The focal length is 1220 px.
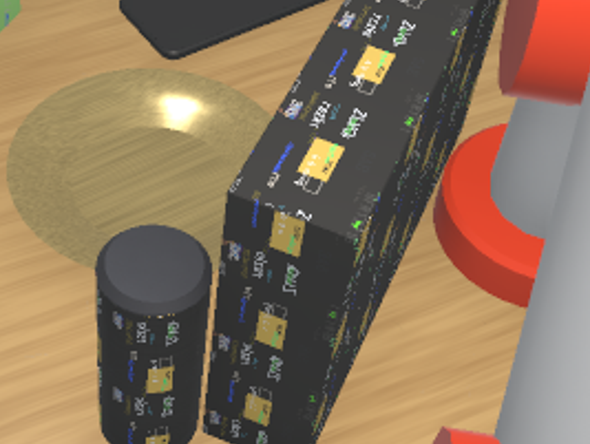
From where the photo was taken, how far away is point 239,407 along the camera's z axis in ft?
2.02

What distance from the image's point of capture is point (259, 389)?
0.60 metres

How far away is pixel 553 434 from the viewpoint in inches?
18.36

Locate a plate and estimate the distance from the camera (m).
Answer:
(131, 157), 0.770 m

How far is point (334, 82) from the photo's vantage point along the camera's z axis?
1.829 ft

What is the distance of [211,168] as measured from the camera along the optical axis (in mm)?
772

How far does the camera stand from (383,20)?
1.935ft

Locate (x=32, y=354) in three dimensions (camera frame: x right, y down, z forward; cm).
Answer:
(-14.6, 7.3, 66.8)

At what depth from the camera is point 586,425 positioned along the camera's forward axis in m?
0.46

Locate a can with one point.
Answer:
[151, 339]

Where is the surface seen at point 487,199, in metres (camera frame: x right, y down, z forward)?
(0.114, -0.013, 0.737)

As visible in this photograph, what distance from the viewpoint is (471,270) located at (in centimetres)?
72.9
